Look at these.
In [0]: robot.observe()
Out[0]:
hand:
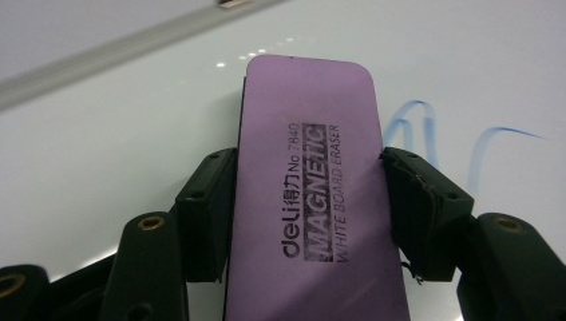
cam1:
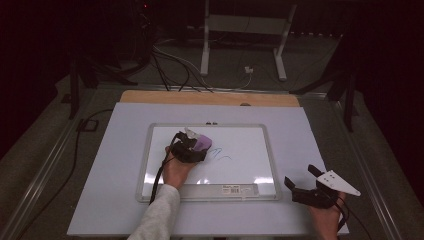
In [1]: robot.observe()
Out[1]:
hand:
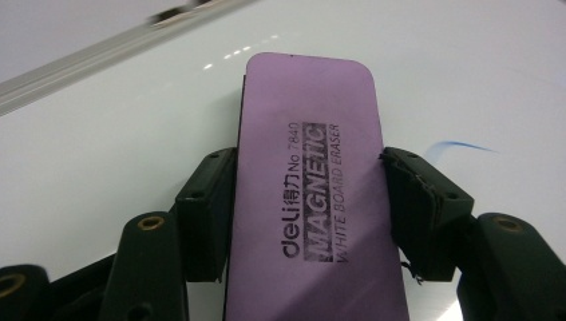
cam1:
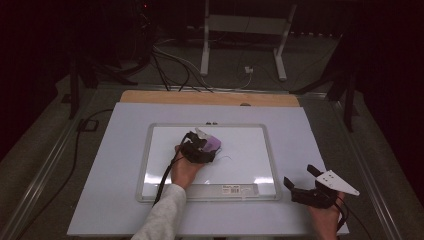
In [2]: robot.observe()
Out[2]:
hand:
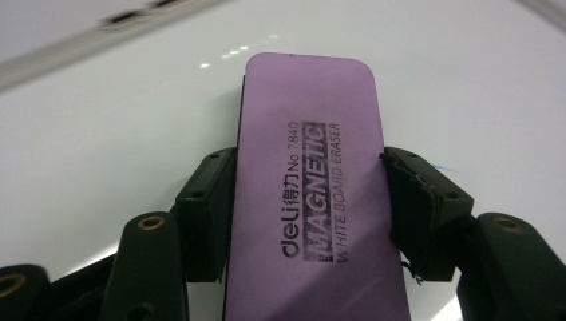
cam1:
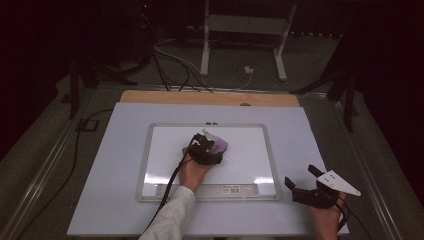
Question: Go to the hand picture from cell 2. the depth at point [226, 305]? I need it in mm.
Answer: 71

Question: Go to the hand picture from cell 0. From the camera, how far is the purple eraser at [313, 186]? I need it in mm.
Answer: 84

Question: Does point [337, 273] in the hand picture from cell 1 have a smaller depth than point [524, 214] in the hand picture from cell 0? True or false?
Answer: true

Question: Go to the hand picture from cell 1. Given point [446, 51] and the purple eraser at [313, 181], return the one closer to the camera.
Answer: purple eraser at [313, 181]

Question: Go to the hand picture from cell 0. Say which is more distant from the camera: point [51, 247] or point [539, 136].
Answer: point [539, 136]

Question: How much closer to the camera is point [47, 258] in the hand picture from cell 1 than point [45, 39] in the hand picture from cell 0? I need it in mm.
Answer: 57

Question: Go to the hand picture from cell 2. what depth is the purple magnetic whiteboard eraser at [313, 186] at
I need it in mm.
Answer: 85

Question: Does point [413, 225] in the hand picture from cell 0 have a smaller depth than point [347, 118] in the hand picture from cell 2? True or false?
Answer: true

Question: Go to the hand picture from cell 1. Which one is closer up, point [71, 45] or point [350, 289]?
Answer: point [350, 289]

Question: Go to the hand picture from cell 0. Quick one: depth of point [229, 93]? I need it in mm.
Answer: 144

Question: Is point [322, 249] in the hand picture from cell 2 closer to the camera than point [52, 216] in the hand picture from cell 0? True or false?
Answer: true

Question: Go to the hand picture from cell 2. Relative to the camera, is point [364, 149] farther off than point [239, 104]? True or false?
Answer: false

